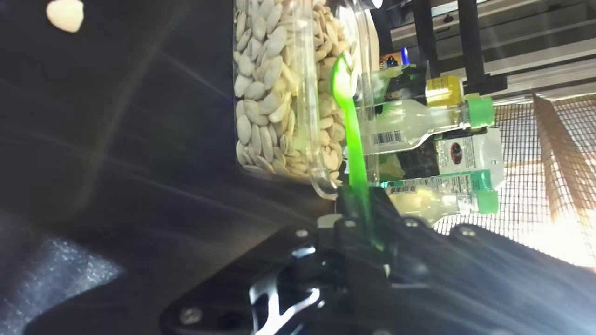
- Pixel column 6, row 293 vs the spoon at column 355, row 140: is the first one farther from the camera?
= no
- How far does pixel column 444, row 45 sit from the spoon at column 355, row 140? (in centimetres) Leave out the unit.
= 306.4
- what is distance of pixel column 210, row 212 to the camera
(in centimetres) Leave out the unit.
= 20.3
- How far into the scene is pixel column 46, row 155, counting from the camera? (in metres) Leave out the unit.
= 0.126
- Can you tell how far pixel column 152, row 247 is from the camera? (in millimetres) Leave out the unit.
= 163
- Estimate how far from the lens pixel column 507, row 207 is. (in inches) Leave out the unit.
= 67.3
